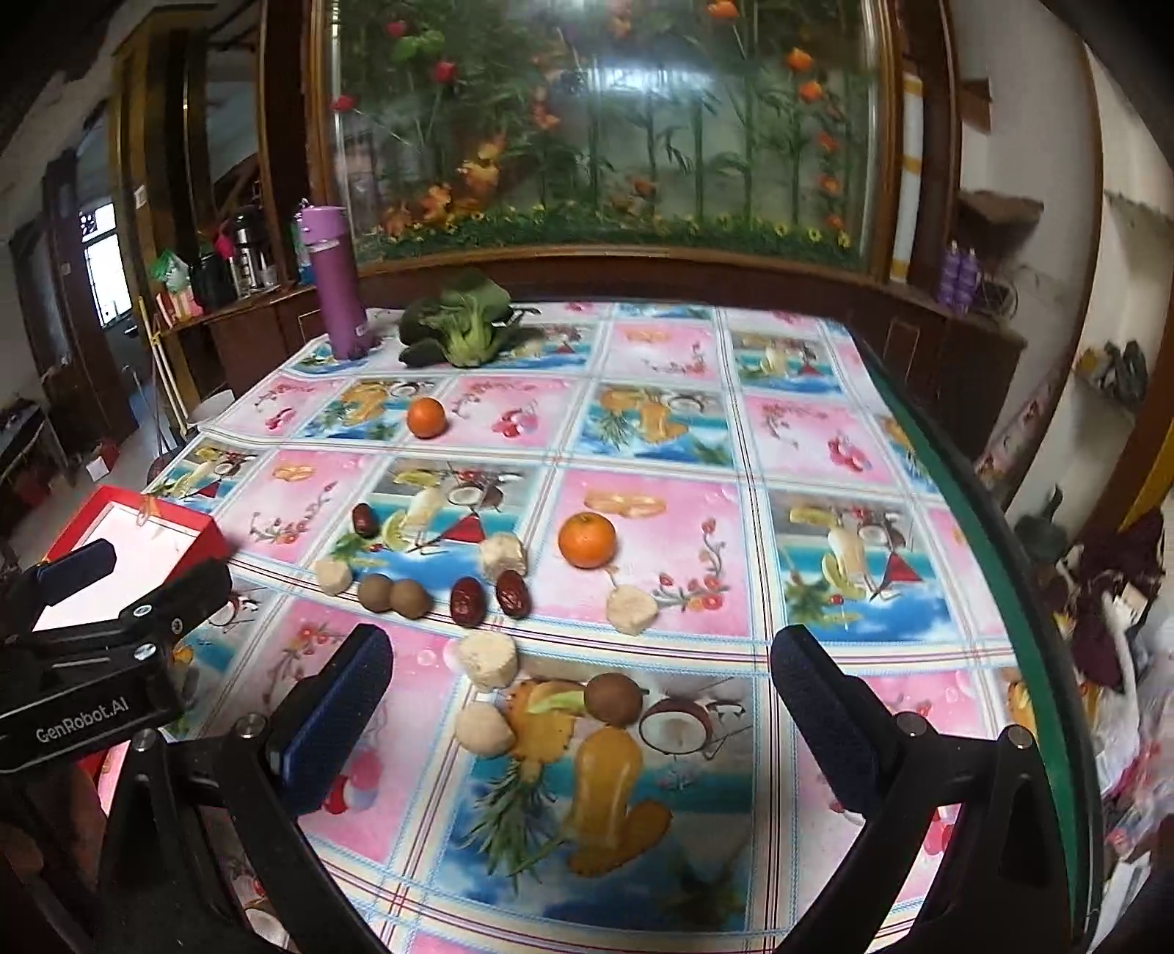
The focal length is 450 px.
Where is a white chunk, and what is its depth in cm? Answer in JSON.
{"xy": [483, 730], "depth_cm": 16.8}
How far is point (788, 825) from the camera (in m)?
0.137
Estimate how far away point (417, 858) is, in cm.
13.0
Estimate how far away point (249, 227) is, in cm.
119.4
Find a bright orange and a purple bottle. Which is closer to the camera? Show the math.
Bright orange: at (588, 534), depth ≈ 24.5 cm
Purple bottle: at (323, 223), depth ≈ 41.8 cm
Depths: 24.5 < 41.8
Closer: bright orange
